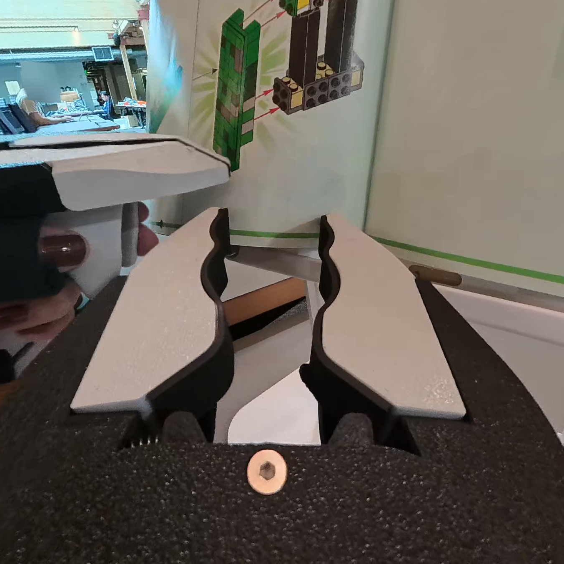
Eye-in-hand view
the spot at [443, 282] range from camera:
0.13 m
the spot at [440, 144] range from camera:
0.12 m
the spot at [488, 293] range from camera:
0.12 m
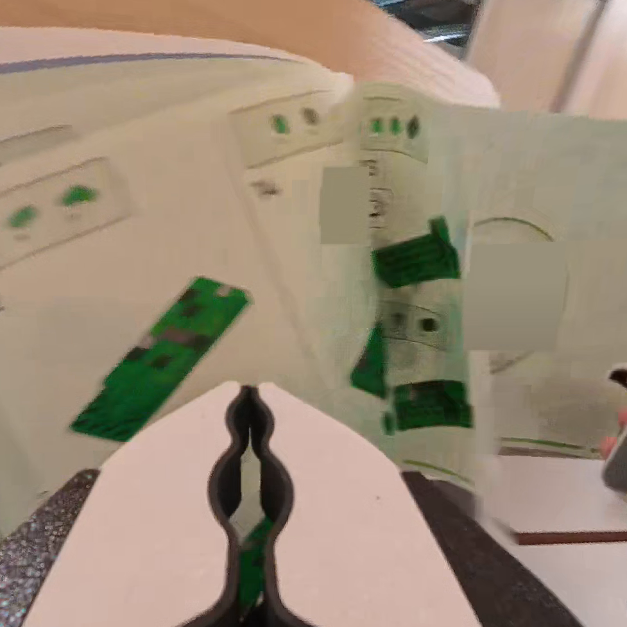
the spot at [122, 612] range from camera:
0.06 m
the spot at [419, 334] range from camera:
0.21 m
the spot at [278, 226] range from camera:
0.18 m
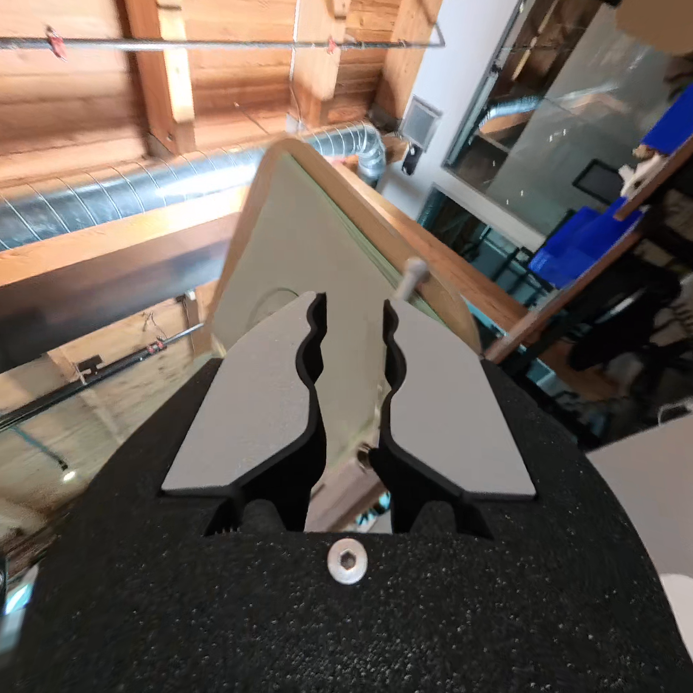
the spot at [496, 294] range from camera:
2.56 m
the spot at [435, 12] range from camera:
2.84 m
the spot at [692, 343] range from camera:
1.57 m
